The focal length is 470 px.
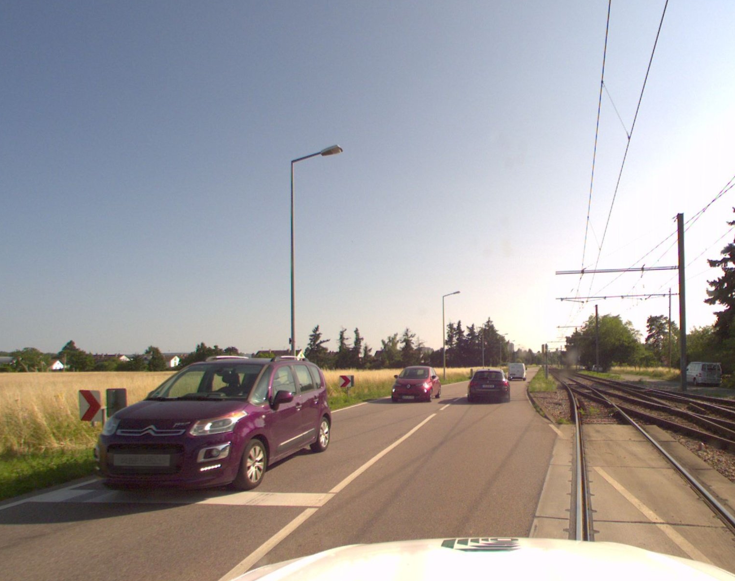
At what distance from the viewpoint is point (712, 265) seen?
48187 mm

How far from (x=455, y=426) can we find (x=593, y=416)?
19.8ft

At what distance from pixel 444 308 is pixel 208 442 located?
134ft

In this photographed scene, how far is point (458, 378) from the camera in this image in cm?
4809

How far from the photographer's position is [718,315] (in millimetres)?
47301

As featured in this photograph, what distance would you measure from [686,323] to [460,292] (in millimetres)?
22320

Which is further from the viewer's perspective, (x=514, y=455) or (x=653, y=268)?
(x=653, y=268)

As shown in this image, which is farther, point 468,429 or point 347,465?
point 468,429

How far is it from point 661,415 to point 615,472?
10176 mm

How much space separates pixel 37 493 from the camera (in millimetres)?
6158

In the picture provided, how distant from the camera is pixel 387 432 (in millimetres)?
10508

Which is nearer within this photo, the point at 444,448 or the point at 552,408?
the point at 444,448

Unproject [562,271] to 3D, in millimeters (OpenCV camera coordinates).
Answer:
(12179, -1293, 28195)

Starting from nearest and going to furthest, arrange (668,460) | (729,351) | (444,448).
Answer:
(668,460), (444,448), (729,351)

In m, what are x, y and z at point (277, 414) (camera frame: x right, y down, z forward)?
(-1.19, 1.72, 6.80)

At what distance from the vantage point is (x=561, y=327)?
68634 millimetres

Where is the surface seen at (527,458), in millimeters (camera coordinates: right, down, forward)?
(2568, 2667, 7024)

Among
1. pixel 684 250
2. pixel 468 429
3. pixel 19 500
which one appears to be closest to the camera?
pixel 19 500

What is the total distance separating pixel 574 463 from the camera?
6.38 metres

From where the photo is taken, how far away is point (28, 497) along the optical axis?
604 cm

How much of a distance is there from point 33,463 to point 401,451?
16.4 ft

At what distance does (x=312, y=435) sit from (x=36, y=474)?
344 centimetres

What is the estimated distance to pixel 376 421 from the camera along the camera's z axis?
12.7 meters
